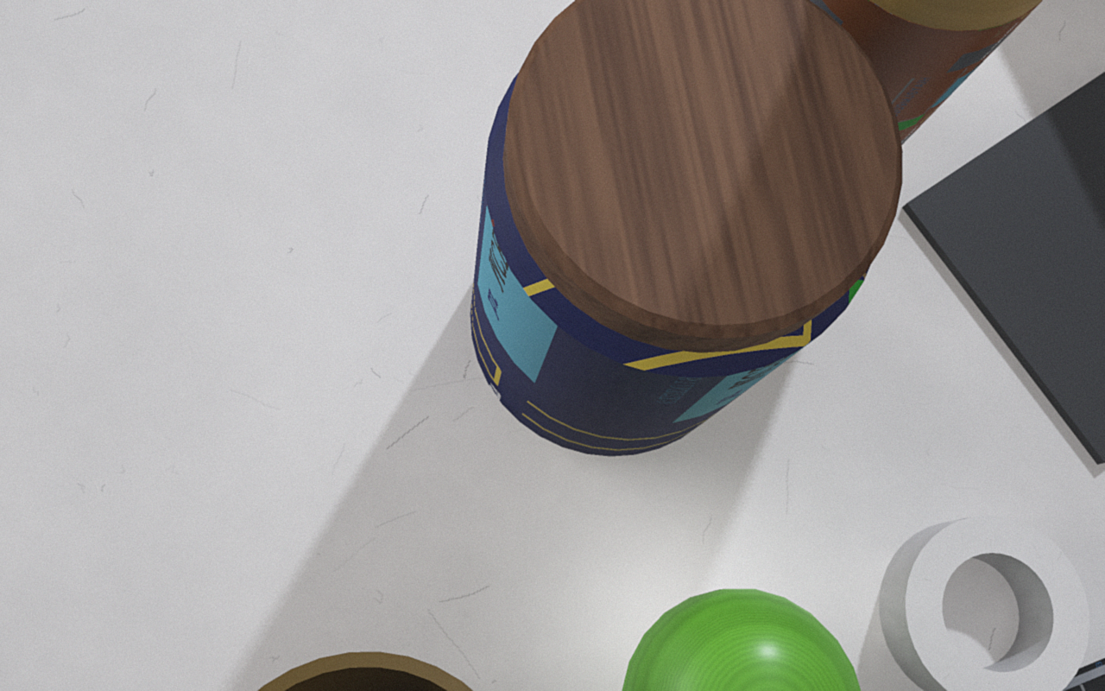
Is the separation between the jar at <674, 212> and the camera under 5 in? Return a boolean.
False
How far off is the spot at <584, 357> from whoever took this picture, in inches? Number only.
8.7
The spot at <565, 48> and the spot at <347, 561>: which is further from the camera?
spot at <347, 561>
